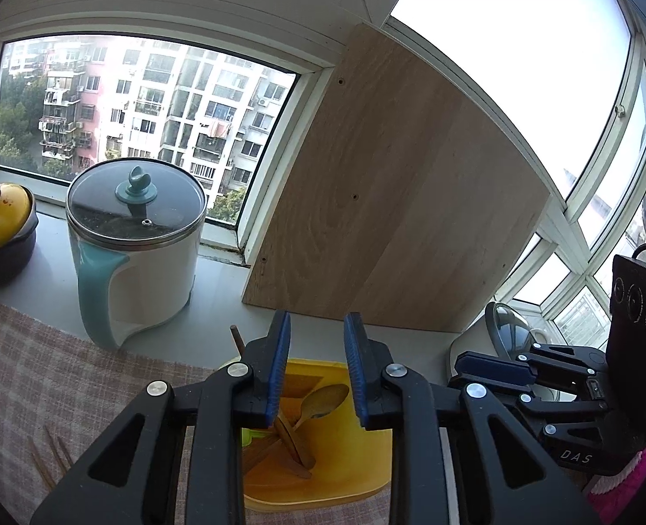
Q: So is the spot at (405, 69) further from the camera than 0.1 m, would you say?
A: yep
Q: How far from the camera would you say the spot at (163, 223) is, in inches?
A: 8.6 in
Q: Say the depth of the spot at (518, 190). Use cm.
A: 39.4 cm
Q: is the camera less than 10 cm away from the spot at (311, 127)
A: nope
